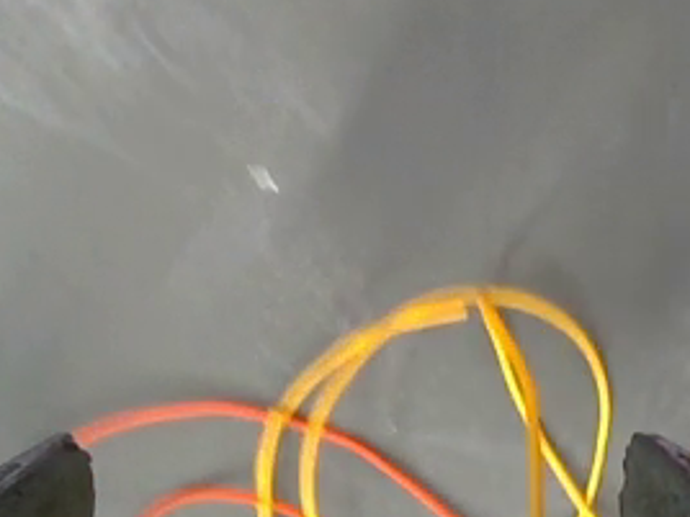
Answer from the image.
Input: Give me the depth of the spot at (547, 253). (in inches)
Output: 7.8 in, roughly.
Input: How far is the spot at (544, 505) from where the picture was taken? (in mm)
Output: The spot at (544, 505) sits about 217 mm away.
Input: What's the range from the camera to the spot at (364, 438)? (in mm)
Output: 223 mm or so.
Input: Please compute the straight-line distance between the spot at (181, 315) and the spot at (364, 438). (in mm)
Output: approx 49 mm
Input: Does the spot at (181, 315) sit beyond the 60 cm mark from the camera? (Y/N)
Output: N
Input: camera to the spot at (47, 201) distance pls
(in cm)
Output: I'd say 22.4 cm.
